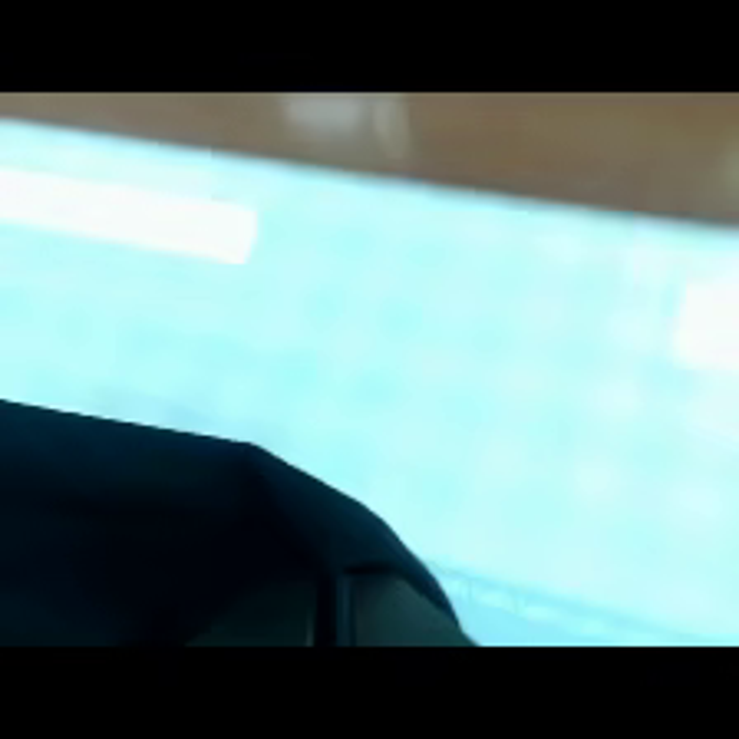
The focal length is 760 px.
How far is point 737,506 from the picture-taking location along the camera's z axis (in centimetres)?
55.8

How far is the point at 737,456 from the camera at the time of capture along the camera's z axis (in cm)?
57.3

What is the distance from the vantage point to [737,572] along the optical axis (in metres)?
0.539
